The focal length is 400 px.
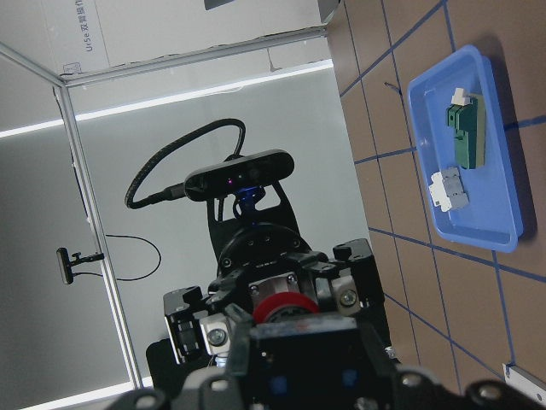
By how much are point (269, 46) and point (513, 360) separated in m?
1.14

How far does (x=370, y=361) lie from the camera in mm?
129

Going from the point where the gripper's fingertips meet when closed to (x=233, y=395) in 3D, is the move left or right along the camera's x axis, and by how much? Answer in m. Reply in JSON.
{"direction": "left", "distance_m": 0.023}

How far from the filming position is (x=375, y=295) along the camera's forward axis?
0.22 m

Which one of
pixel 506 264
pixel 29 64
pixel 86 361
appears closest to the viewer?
pixel 506 264

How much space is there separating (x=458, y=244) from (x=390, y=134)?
348 mm

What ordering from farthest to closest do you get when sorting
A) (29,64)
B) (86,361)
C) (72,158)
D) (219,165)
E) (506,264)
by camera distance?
(86,361)
(72,158)
(29,64)
(506,264)
(219,165)

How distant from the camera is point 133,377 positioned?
4.552 ft

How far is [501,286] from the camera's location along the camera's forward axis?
2.348ft

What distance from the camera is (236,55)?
4.467 feet

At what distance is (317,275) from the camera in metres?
0.22

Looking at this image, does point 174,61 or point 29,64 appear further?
point 174,61

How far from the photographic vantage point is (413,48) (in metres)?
0.81

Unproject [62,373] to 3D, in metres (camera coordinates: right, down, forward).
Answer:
(-1.300, 1.032, 2.432)

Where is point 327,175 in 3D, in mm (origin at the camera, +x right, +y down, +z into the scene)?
(320, -183, 2375)

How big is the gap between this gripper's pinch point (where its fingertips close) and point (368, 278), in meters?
0.08

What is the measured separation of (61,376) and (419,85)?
2629mm

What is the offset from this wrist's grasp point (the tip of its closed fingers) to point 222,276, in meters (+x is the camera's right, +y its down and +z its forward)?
(-0.049, -0.008, 0.120)

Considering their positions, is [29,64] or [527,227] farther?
[29,64]

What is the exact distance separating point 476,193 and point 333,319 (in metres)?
0.68

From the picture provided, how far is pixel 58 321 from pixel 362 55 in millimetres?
2304

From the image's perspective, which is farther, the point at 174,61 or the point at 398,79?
the point at 174,61

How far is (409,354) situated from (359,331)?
51.05 inches

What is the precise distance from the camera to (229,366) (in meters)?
0.13

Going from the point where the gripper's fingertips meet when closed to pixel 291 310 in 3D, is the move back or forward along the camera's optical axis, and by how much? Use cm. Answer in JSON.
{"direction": "forward", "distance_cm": 2.9}

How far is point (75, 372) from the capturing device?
243.4cm

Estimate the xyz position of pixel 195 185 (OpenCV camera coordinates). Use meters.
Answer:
(-0.055, -0.014, 0.278)
